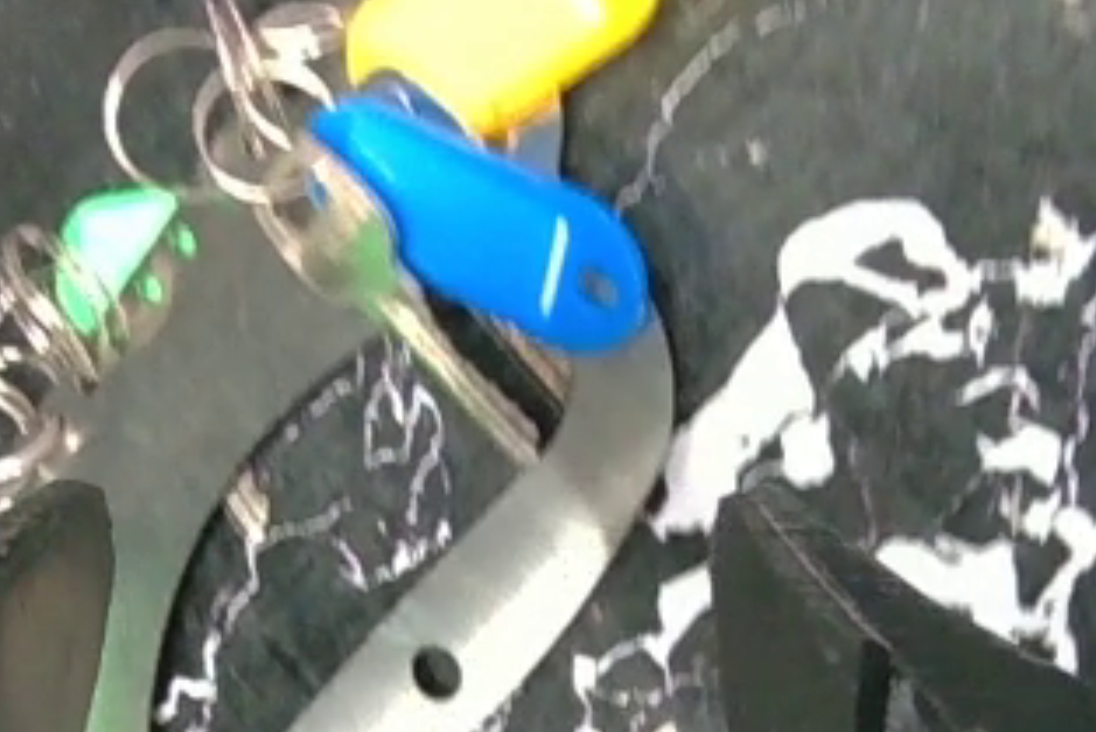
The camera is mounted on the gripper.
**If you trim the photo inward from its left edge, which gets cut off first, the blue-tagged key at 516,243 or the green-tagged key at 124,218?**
The green-tagged key

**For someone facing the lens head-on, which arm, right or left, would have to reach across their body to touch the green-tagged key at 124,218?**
Left

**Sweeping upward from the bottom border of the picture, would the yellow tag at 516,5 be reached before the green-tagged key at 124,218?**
No

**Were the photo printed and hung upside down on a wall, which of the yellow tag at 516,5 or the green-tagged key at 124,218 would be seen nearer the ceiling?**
The green-tagged key

